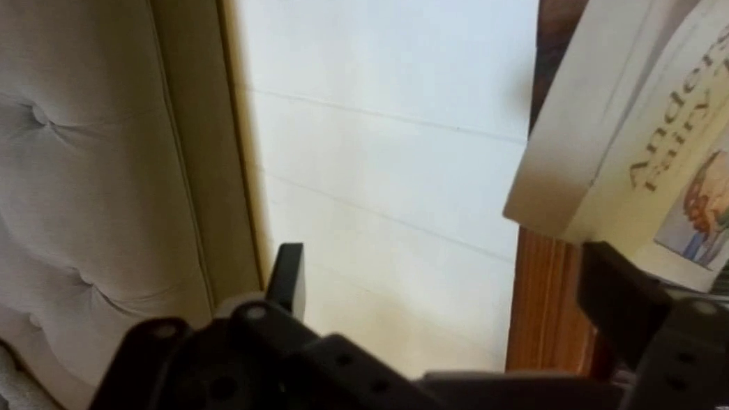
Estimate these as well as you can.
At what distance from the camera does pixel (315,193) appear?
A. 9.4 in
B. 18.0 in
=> B.
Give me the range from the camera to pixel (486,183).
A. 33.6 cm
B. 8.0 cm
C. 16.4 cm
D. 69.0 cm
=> A.
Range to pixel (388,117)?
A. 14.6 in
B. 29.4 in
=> A.
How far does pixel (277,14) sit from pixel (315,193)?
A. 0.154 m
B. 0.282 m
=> A.
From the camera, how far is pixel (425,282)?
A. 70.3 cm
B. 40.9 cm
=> B.
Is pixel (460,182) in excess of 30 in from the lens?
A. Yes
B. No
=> B.
